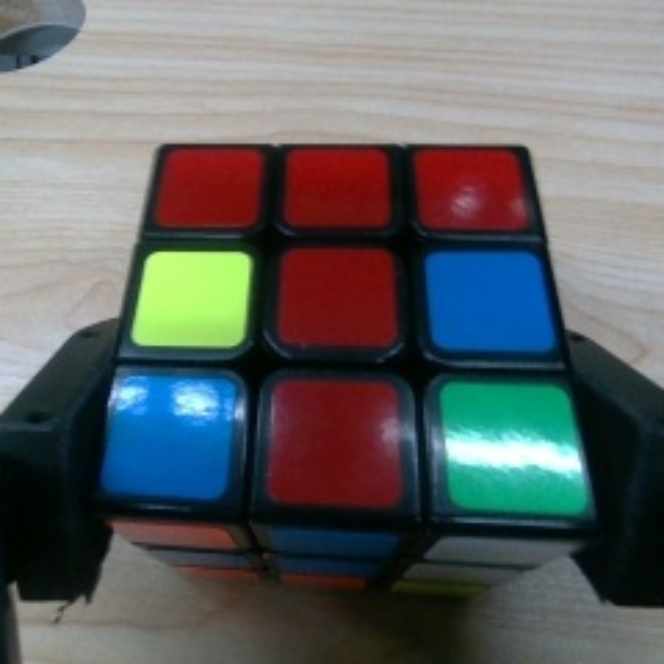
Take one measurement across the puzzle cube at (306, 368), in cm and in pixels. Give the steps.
Real size ≈ 5.3 cm
Edge pixels: (116, 366), (567, 371)
Size in the image = sqrt((567 - 116)^2 + (371 - 366)^2) = 451 px
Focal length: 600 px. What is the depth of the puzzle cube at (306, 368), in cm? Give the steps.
Distance = focal length * real size / size in the image = 600 * 5.3 / 451 = 7.1 cm
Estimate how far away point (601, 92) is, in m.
0.17
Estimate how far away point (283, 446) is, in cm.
6.6
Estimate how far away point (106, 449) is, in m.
0.07
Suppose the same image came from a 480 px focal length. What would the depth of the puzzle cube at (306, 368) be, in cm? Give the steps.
Distance = focal length * real size / size in the image = 480 * 5.3 / 451 = 5.6 cm
